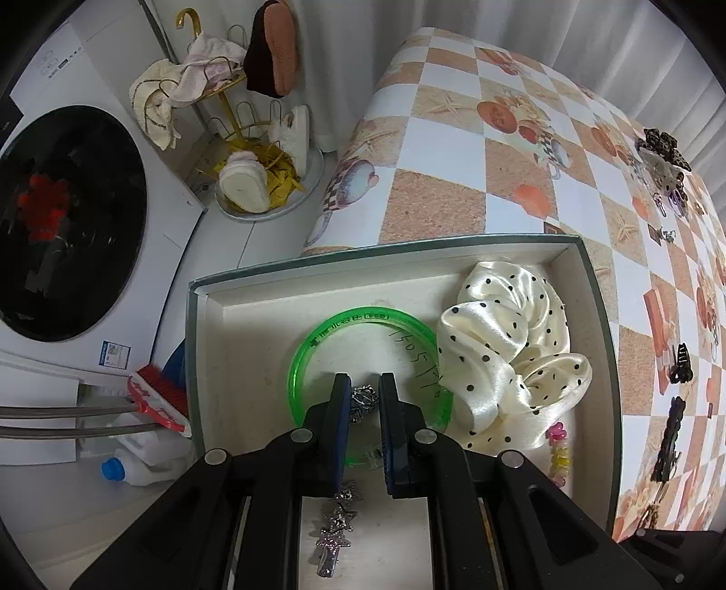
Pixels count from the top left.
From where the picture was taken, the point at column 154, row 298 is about 25.4 inches away.
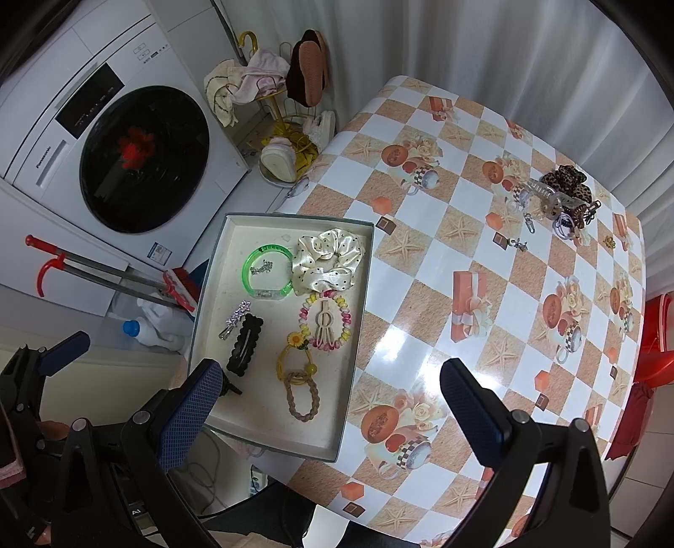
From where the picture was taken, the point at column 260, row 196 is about 41.7 inches away.
